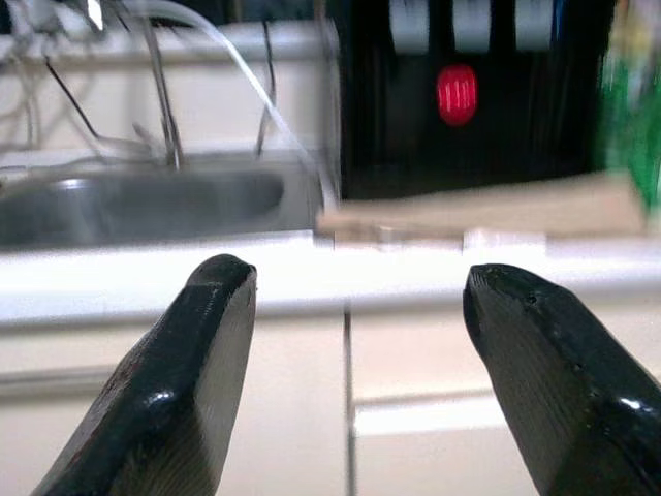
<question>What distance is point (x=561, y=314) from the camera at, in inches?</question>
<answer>2.8 inches</answer>
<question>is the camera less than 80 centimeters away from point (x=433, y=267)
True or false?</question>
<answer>true</answer>
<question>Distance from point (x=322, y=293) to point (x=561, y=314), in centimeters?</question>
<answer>28.6 centimeters</answer>
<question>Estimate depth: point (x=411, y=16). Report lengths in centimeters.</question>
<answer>44.0 centimeters</answer>
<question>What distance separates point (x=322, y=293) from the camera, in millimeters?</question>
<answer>352 millimeters</answer>
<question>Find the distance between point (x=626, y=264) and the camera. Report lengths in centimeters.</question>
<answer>37.6 centimeters</answer>
